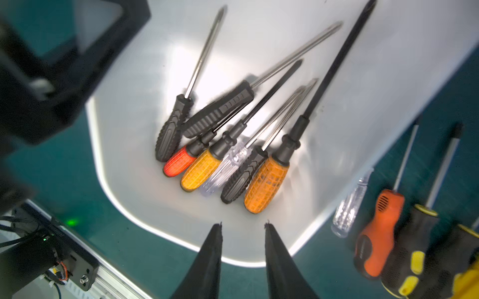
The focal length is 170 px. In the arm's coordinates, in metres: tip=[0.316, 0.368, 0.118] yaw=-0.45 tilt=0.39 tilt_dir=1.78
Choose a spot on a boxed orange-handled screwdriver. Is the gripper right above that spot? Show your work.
Boxed orange-handled screwdriver: pixel (267, 184)
Where the gripper would land: (261, 192)
Offset right in the picture ~ 0.005 m
Offset up in the picture ~ 0.008 m
Picture right, in the arm's axes = (cos(yaw), sin(yaw)) = (cos(-0.45), sin(-0.45)) = (0.900, -0.435)
Picture up, in the arm's axes = (-sin(yaw), cos(yaw)) = (0.435, 0.900)
Move = offset right * picture right + offset up * picture up = 0.005 * (0.900, -0.435) + 0.008 * (0.435, 0.900) = (0.008, 0.005) m
Target = tip + move = (0.316, 0.368) + (0.008, 0.005) = (0.324, 0.373) m
Length of the move = sqrt(0.008**2 + 0.005**2) = 0.009 m
Lined up (within 0.02 m)? 0.009 < 0.02, so yes
